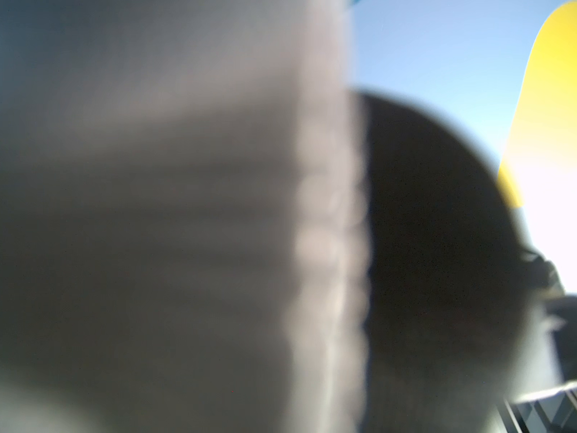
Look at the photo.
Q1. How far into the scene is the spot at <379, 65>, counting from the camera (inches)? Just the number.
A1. 24.3

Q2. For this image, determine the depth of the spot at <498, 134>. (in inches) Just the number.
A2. 24.3

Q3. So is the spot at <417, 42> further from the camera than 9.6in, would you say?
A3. Yes.

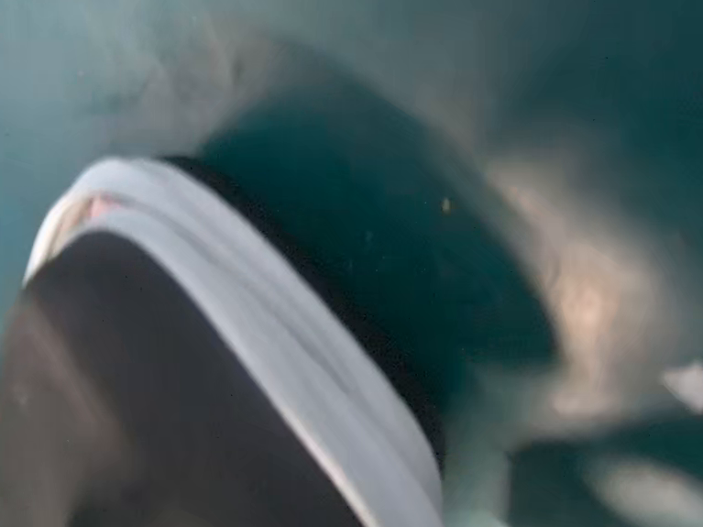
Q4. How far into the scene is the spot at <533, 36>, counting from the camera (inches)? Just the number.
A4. 2.8

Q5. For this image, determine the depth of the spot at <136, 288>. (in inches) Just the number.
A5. 3.3

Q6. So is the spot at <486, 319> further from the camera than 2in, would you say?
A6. Yes.

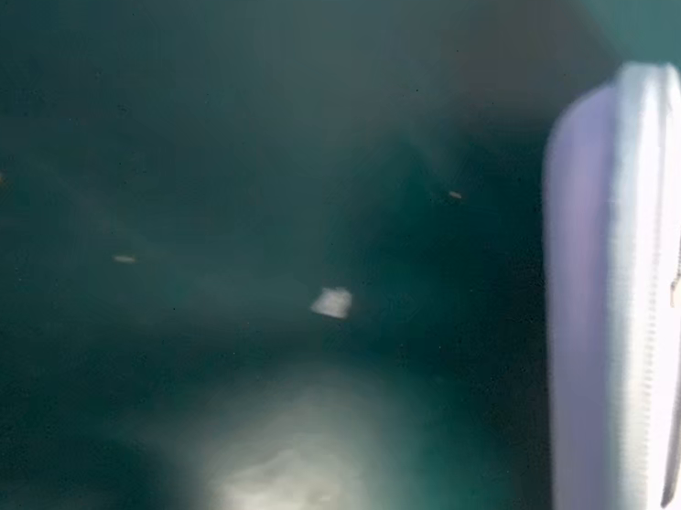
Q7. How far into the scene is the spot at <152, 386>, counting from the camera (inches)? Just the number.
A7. 4.5

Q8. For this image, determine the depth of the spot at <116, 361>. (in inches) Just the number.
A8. 4.4

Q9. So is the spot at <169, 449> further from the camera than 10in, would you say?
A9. No.

